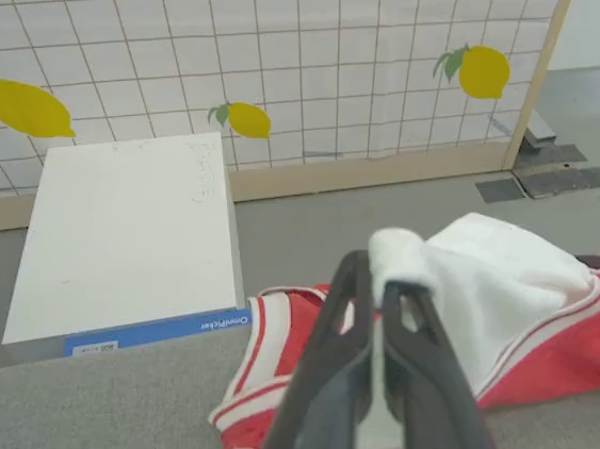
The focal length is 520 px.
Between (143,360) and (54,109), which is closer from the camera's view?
(143,360)

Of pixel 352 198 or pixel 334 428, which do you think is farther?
pixel 352 198

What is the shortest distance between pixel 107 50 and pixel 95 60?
0.019 metres

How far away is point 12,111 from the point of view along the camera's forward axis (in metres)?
0.669

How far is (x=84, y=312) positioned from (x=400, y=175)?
1.705ft

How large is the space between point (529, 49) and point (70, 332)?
682 mm

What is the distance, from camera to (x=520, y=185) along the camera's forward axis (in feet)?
2.828

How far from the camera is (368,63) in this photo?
2.268 ft

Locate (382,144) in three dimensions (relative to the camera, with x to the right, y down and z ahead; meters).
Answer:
(0.129, -0.126, 0.801)

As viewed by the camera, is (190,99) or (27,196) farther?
(27,196)

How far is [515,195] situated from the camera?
0.849m

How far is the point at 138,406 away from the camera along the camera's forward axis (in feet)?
0.824

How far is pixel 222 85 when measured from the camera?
2.256 ft

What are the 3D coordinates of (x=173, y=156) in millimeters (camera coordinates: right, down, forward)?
(-165, -90, 709)

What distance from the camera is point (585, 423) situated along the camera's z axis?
8.86 inches

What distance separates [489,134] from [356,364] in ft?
2.687

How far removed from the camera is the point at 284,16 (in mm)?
629
